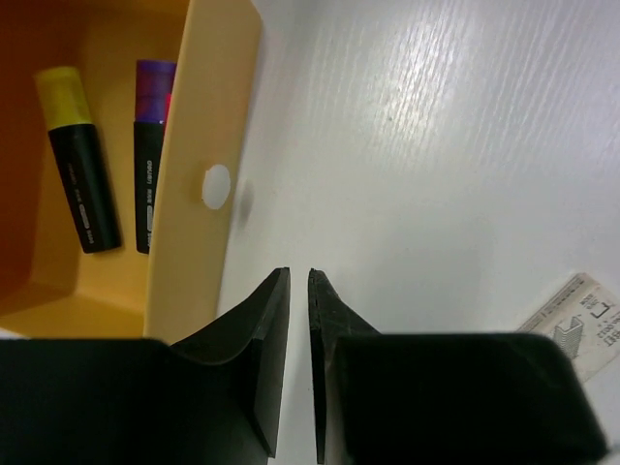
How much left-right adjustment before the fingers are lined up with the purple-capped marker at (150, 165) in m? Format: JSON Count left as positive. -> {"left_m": 0.085}
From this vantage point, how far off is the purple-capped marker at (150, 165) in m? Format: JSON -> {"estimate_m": 0.215}
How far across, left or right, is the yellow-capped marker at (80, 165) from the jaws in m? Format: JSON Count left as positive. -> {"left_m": 0.131}
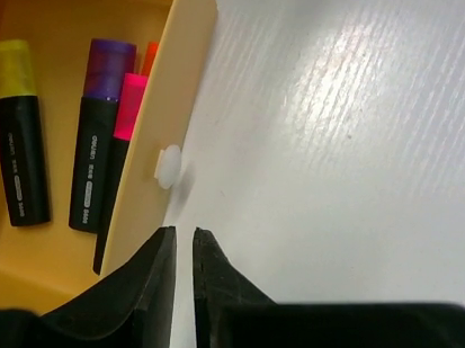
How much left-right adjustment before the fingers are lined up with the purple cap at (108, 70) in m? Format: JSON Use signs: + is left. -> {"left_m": 0.042}
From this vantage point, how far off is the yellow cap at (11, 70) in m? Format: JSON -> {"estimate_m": 0.253}
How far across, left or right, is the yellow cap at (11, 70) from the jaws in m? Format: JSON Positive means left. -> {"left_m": 0.102}
